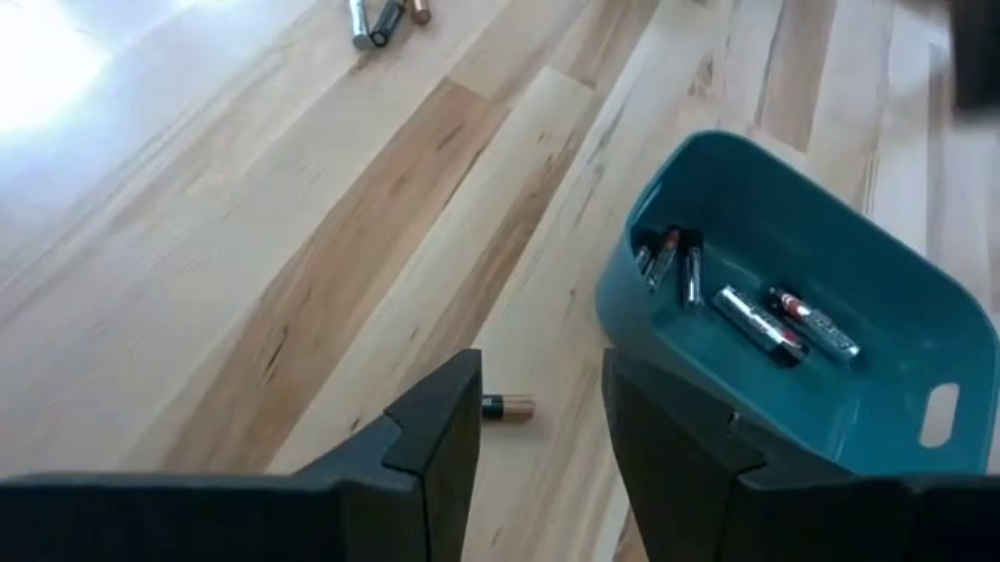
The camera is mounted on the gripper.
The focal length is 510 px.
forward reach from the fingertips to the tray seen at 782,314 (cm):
14.2
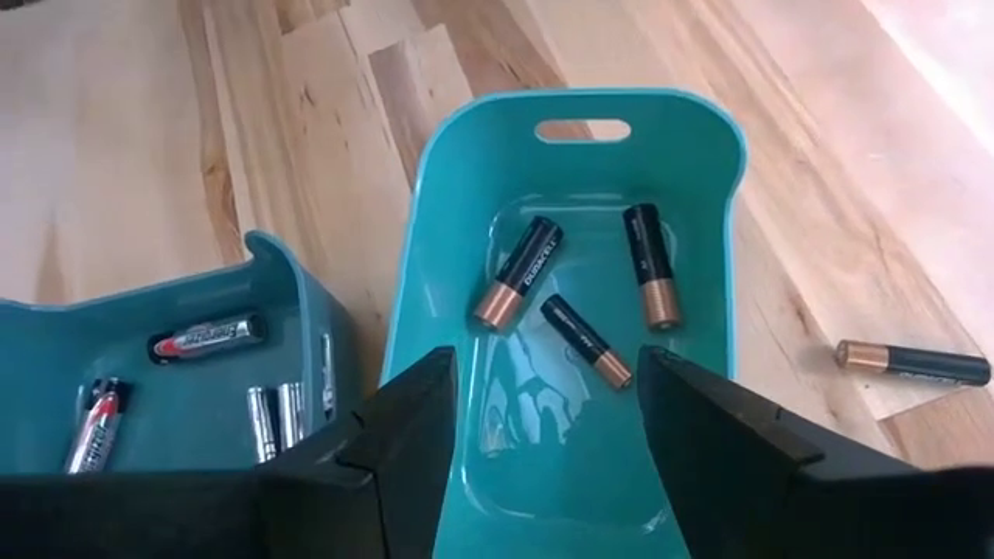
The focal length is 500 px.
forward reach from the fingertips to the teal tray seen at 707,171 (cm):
7.8
